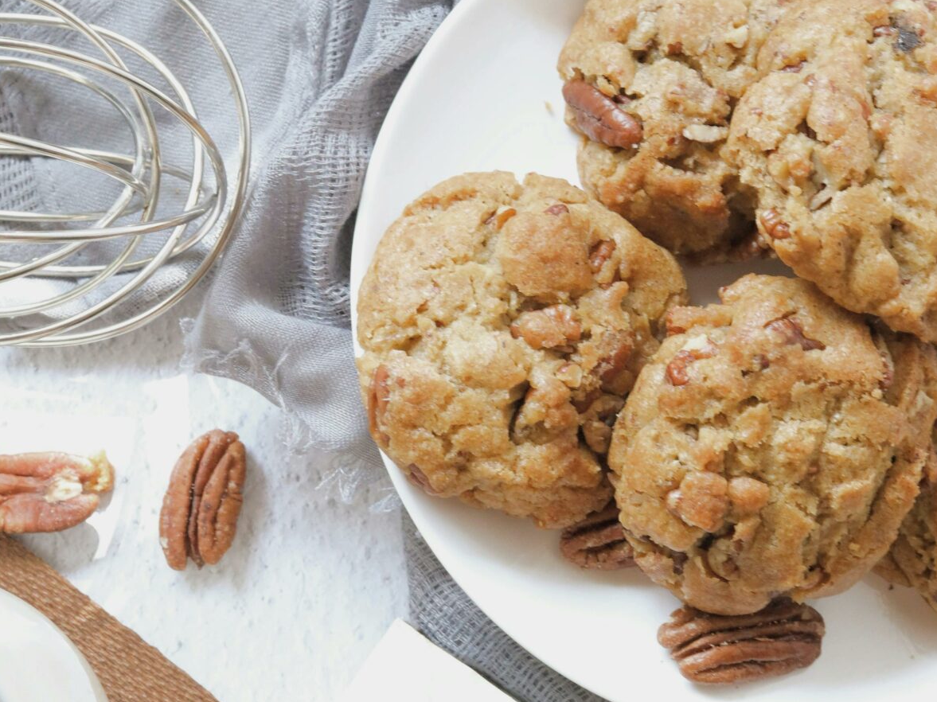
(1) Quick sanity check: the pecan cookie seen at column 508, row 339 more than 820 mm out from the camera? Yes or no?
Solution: No
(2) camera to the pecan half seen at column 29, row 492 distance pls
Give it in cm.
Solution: Around 41.0 cm
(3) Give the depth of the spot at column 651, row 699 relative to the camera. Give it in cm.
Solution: Around 37.5 cm
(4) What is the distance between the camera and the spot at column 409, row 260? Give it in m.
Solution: Around 0.370 m
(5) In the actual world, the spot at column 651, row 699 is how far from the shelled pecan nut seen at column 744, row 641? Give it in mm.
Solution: Around 21 mm
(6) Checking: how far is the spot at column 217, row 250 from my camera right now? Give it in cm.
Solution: Around 41.0 cm
